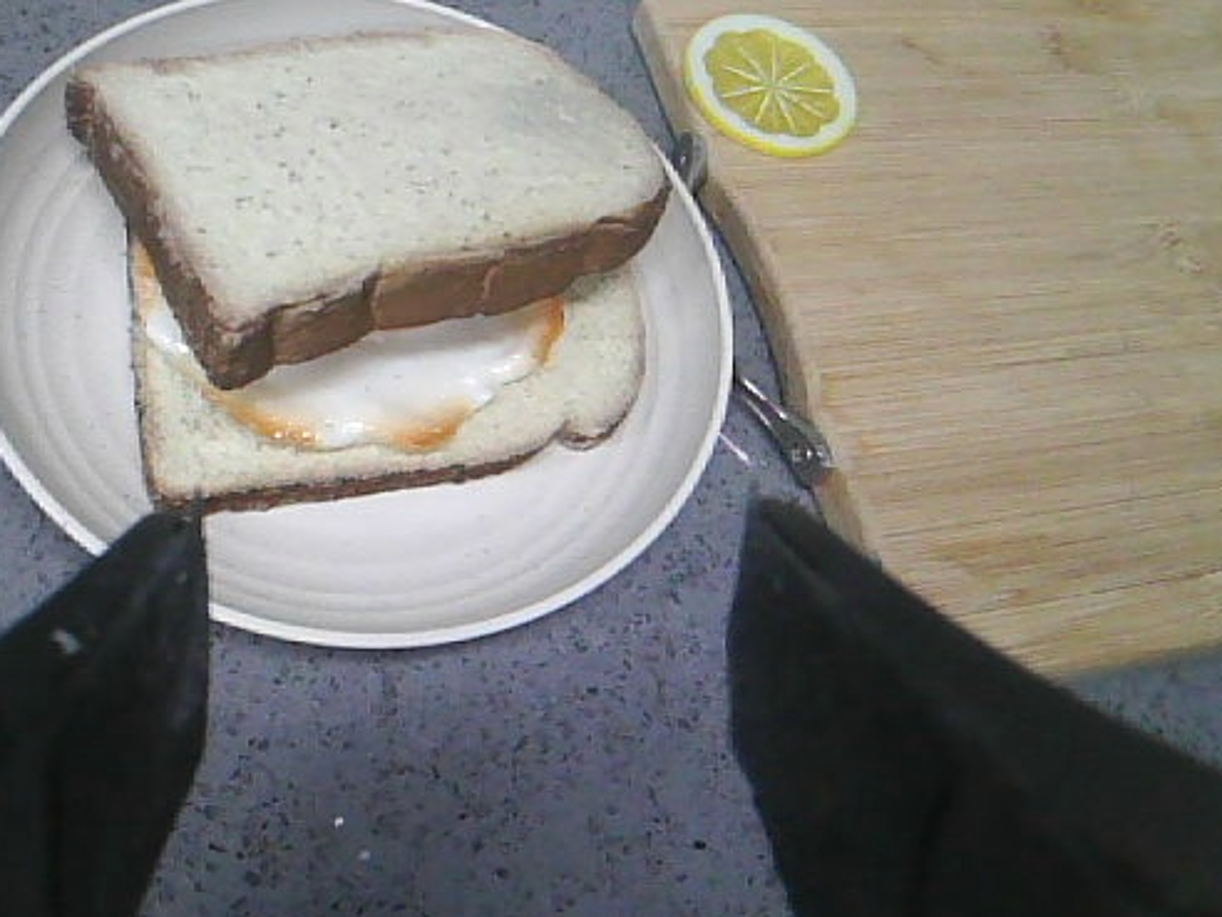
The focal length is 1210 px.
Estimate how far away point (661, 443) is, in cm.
31.8
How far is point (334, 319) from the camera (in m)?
0.263
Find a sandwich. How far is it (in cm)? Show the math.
Location: (391, 229)
Edges: (133, 291), (651, 230)
Apparent span = √((651 − 133)² + (291 − 230)²) = 522 px
True span ≈ 12.9 cm
Depth = focal length × true span ÷ apparent span = 1210 × 12.9 ÷ 522 = 29.9 cm
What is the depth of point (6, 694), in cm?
8.0
